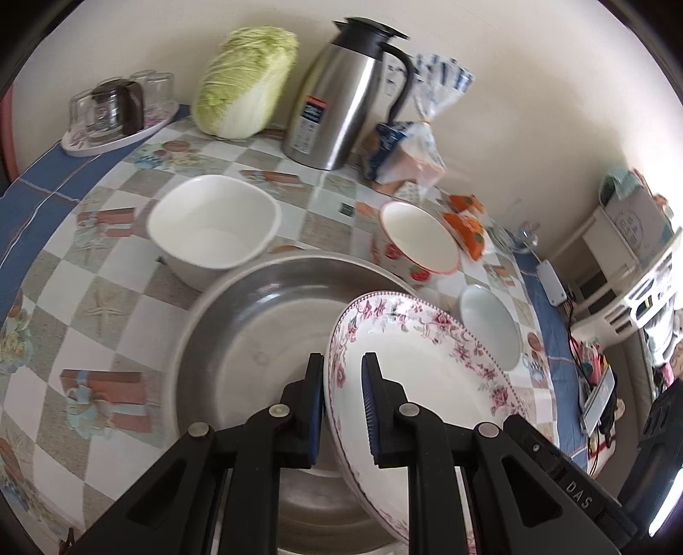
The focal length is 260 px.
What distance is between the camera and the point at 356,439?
11.7 centimetres

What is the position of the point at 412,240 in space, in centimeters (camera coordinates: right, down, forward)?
(9.9, -7.1, 34.4)

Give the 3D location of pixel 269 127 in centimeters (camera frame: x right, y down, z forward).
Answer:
(-14.3, -33.7, 44.0)

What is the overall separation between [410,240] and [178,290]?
28.9 centimetres

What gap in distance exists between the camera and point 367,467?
0.367 feet

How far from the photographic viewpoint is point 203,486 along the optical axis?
4.8 cm

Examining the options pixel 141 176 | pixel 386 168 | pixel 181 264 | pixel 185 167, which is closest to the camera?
pixel 181 264

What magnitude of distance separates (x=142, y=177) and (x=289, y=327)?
304 mm

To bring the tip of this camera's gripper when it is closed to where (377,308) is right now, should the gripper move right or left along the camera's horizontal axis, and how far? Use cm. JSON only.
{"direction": "right", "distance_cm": 2.5}

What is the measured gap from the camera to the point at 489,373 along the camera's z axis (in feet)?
0.609

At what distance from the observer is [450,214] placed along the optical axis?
43.3 cm

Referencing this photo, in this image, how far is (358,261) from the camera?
225mm

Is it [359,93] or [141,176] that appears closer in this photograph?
[141,176]

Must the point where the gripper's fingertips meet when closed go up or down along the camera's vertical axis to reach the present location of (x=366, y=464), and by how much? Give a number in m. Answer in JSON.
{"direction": "down", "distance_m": 0.053}

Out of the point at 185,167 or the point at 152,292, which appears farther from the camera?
the point at 185,167

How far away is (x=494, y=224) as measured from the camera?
52.9 cm

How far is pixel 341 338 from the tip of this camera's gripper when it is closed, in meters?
0.012

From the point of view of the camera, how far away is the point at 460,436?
70mm

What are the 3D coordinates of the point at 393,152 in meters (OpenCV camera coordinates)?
(0.083, -0.219, 0.359)

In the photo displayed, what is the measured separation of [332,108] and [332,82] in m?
0.044

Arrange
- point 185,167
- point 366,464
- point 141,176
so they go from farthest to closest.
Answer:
point 185,167, point 141,176, point 366,464

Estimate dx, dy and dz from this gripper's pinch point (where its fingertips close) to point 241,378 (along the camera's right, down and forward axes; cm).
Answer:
(-6.8, 2.4, 3.4)

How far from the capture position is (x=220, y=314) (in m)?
0.162

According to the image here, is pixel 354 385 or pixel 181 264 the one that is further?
pixel 181 264

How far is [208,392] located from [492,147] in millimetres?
654

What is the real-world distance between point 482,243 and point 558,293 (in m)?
0.316

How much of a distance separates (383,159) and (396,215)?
0.422 ft
